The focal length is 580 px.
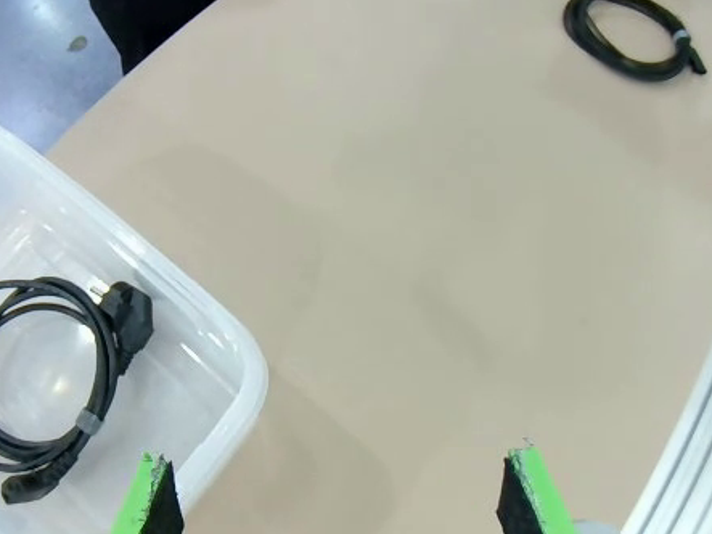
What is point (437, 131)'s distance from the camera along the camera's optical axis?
0.509 m

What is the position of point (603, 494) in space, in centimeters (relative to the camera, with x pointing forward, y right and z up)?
(37.2, 18.0, -16.1)

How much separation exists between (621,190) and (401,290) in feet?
0.739

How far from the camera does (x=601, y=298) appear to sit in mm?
439

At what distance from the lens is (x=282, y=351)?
1.381ft

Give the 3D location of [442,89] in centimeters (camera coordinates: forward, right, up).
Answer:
(53.2, 8.2, 16.9)

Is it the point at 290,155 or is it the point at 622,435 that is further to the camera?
the point at 290,155

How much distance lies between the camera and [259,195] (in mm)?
481

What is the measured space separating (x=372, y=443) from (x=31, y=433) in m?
0.261

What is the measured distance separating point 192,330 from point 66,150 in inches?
9.56

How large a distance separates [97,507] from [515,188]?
417 millimetres

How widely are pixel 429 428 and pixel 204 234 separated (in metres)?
0.235

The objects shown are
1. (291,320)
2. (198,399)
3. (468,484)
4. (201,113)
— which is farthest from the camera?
(201,113)

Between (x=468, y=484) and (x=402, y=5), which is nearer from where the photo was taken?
(x=468, y=484)

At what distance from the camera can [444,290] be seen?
1.450ft

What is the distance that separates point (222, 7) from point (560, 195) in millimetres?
408

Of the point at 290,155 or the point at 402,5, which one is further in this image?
the point at 402,5

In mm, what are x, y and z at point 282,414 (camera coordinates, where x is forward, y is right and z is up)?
(400, -52, -104)

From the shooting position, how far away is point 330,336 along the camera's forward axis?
426 mm

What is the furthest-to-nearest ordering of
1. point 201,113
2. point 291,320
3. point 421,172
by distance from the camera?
point 201,113, point 421,172, point 291,320

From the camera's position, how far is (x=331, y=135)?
1.662 ft

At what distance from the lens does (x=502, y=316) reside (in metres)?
0.432

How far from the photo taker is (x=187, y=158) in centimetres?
49.9
